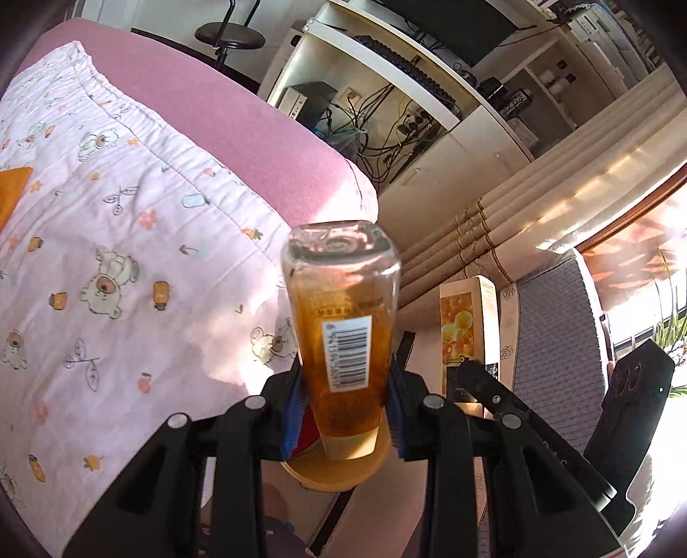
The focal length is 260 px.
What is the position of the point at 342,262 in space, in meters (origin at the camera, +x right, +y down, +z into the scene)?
(0.000, -0.007, 0.070)

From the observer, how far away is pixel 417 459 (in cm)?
6.5

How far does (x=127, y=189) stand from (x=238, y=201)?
4.54 inches

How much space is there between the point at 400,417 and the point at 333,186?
0.308 meters

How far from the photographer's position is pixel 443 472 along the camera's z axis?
0.048 m

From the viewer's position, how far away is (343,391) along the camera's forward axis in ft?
0.306

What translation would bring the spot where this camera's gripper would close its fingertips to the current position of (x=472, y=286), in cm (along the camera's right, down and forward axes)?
(9.2, -3.6, 4.3)

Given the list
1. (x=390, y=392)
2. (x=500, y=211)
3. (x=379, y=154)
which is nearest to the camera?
(x=390, y=392)

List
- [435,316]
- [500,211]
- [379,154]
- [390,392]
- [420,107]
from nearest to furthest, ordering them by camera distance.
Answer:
[390,392] → [500,211] → [435,316] → [420,107] → [379,154]

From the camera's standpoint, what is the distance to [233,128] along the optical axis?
0.913ft

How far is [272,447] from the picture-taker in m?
0.062

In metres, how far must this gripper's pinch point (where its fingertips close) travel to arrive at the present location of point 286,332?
0.105

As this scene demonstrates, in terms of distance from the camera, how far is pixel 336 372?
87 mm

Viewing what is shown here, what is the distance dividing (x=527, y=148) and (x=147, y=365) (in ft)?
3.213

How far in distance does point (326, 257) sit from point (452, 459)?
0.064 m

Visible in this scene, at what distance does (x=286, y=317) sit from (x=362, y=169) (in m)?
1.207

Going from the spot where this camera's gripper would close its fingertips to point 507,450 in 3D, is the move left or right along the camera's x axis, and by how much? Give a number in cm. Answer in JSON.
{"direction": "right", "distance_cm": 4.4}

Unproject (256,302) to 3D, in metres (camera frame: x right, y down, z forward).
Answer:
(-0.070, 0.012, 0.203)

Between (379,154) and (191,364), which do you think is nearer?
(191,364)

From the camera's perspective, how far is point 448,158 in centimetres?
75.6

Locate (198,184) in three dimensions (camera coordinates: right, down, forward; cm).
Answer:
(-13.6, -9.6, 20.5)

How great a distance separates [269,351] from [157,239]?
133 mm

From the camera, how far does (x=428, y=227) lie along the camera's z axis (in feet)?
3.192

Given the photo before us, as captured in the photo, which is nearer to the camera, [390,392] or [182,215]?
[390,392]

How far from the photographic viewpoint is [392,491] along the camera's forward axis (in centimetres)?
51.4

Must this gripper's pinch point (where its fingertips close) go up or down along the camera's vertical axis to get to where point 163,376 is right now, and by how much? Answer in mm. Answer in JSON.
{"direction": "down", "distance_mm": 26}

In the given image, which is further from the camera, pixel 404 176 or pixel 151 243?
pixel 404 176
